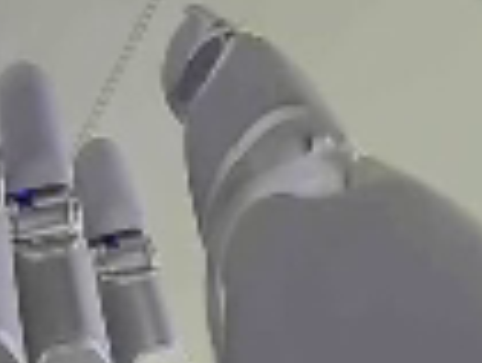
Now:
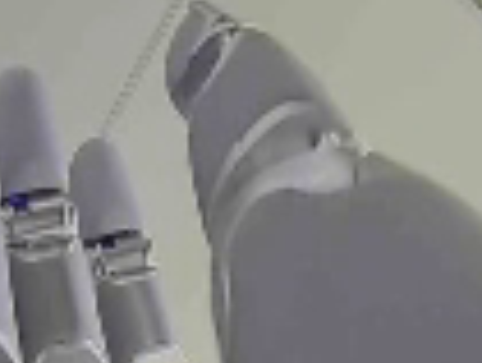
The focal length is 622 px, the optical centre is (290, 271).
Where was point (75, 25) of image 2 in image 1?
[65, 4]
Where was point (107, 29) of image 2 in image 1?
[97, 8]
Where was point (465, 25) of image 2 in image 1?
out of view
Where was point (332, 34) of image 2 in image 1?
[324, 4]
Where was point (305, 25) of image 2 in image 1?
out of view
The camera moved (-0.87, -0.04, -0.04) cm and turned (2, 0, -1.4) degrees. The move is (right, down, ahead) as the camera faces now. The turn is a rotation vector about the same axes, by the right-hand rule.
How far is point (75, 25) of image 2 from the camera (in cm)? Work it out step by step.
Match in image 1: (65, 4)
Lens distortion: too large to triangulate
Depth: about 105.0 cm
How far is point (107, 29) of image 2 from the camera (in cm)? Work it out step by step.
Match in image 1: (97, 8)
Lens distortion: too large to triangulate
Depth: about 108.0 cm
